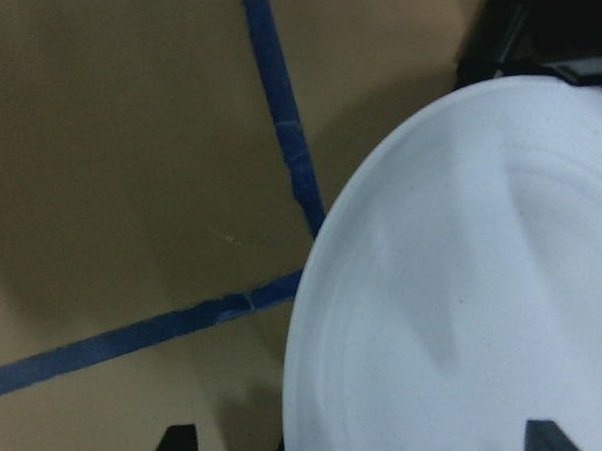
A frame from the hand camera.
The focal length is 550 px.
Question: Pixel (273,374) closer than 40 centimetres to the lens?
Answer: yes

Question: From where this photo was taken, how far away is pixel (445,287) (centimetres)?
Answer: 19.6 centimetres

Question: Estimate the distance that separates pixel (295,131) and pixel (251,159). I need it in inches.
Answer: 0.8 inches

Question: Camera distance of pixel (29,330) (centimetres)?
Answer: 18.4 centimetres

